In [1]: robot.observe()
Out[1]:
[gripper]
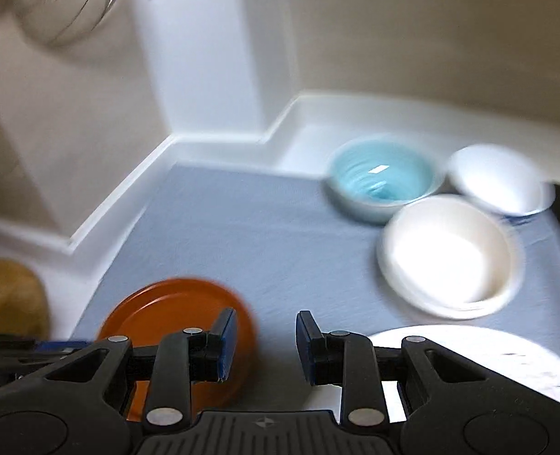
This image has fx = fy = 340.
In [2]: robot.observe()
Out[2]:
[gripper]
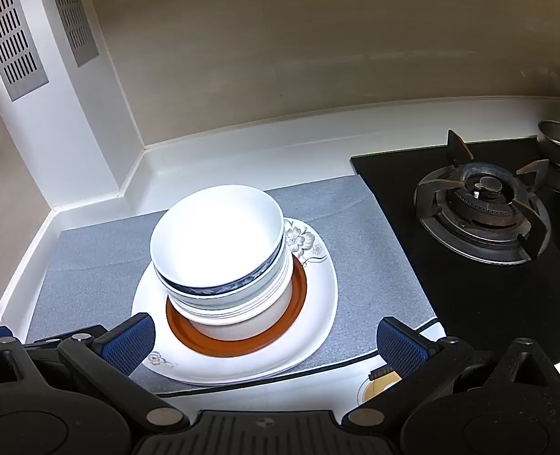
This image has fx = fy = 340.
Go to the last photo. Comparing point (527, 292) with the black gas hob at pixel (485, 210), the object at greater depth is the black gas hob at pixel (485, 210).
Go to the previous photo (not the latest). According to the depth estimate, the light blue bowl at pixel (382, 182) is 38.1 cm from the camera.
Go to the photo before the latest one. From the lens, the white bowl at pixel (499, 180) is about 32.9 cm away.
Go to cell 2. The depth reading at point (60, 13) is 33.1 cm.
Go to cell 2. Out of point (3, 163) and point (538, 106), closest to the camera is point (3, 163).
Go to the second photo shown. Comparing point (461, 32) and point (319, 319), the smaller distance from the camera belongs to point (319, 319).
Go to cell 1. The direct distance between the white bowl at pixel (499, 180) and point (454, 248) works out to 11.1 cm.
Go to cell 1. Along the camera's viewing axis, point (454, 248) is 30.4 cm out.
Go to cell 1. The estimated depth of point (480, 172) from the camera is 33.5 cm.
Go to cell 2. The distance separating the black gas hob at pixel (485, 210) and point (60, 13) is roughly 61.3 cm.
